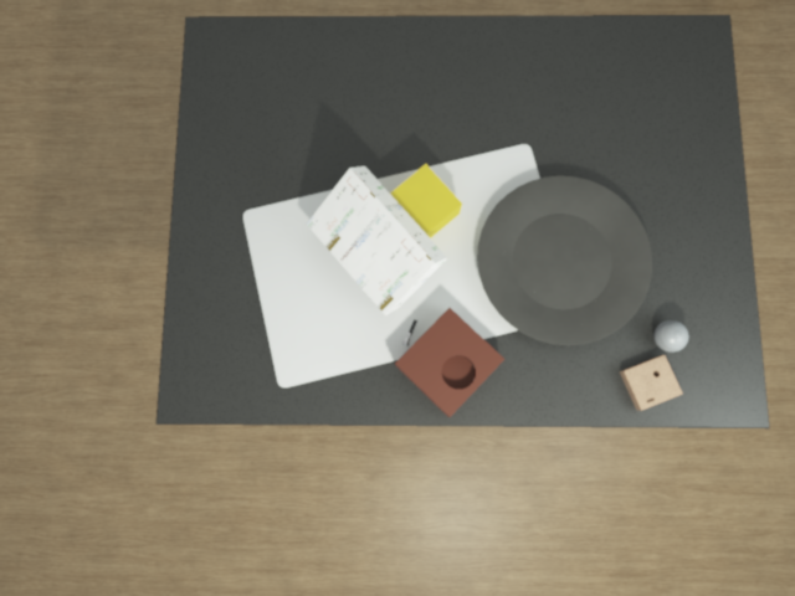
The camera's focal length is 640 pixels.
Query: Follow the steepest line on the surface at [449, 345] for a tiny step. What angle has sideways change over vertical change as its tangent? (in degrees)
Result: 90
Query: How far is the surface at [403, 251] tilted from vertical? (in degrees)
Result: 54
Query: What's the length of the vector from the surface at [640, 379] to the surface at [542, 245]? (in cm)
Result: 22.5
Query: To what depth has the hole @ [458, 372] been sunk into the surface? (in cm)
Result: 1.7
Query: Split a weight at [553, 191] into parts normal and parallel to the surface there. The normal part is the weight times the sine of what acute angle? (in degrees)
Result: 76
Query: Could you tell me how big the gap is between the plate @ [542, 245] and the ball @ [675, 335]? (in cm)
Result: 3.4
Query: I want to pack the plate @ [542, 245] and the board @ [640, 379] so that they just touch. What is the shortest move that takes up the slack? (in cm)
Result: 5.1
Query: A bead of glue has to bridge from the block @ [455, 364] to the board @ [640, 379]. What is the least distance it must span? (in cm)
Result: 16.3
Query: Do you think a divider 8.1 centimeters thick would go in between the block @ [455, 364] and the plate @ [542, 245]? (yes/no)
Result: no
